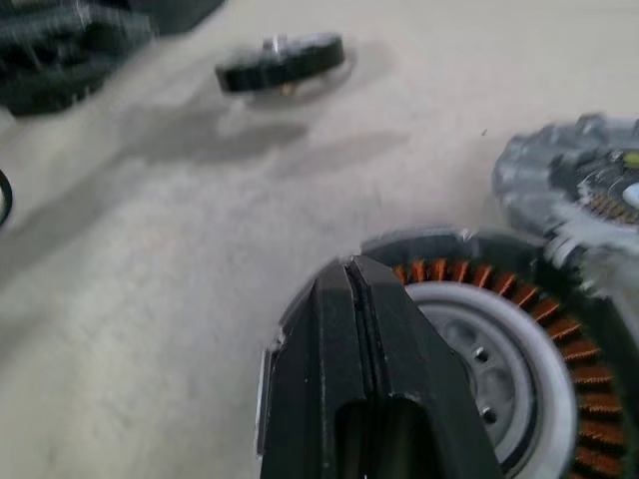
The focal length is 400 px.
Pixel <395, 171> and pixel <570, 131>: distance in millimeters? No need to be exact. Write numbers in words.

sixty-eight millimetres

quick check: the housing at pixel <520, 370> or pixel <358, 354> closer to cam?

pixel <358, 354>

Give me the depth of pixel <209, 200>. (Unit: millimeters) No need to be exact. Write numbers in words.

two hundred ten millimetres

Is pixel <396, 148> less than 100 millimetres out from the lens?

nope

Between pixel <504, 329> and pixel <395, 171>, what's closest to the camera?

pixel <504, 329>

